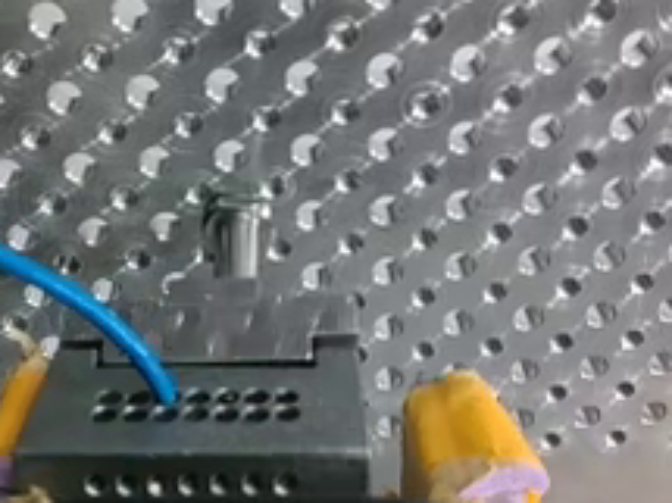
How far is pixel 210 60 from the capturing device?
0.227 meters

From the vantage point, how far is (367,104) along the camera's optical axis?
0.776 ft

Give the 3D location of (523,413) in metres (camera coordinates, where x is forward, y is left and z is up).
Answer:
(0.301, -0.058, -0.051)

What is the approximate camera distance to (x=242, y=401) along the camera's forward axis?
11.5cm

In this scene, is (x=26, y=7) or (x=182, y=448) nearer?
(x=182, y=448)

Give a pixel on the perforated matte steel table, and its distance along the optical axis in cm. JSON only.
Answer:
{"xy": [589, 92], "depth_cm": 24.0}

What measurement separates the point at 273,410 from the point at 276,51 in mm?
132

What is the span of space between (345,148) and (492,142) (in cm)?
3.7

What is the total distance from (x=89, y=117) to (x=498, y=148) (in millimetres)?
104

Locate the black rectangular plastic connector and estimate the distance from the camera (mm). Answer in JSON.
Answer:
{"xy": [195, 407], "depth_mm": 114}

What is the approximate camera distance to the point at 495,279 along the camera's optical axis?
0.269 m

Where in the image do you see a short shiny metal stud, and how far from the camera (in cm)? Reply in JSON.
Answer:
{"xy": [235, 235], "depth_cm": 24.0}

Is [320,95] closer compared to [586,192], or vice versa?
[320,95]

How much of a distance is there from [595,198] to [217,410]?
16.8 cm

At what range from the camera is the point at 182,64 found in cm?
22.7

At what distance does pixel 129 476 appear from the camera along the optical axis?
0.109 metres

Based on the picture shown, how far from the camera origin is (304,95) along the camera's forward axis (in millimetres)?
234

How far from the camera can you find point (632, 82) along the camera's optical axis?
0.239 m

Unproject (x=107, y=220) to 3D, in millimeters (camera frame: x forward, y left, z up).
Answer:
(250, 62, 9)

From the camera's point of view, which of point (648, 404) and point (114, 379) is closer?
point (114, 379)
